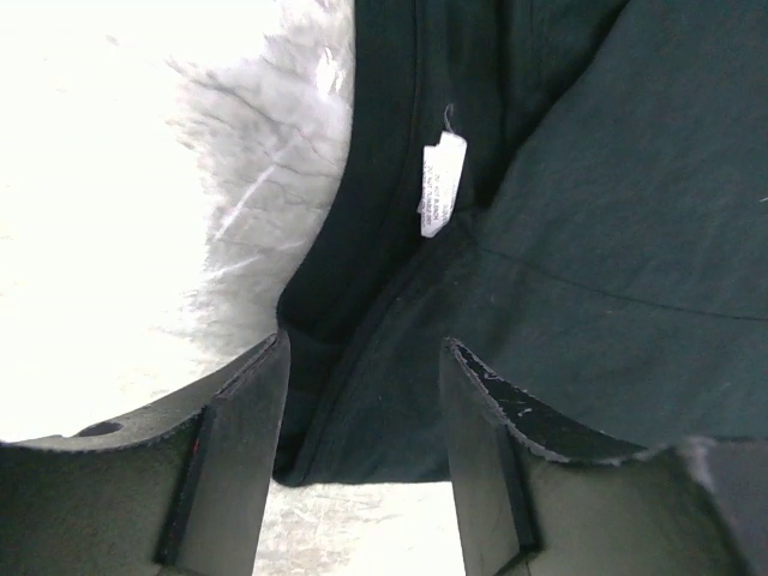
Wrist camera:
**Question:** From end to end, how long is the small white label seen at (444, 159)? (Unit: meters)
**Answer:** ~0.034 meters

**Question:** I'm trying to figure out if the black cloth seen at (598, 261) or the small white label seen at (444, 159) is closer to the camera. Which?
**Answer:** the small white label

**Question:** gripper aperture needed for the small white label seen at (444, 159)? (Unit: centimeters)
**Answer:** ~1.1 centimeters

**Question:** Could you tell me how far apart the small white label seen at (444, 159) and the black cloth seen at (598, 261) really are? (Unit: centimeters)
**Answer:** ~7.8 centimeters

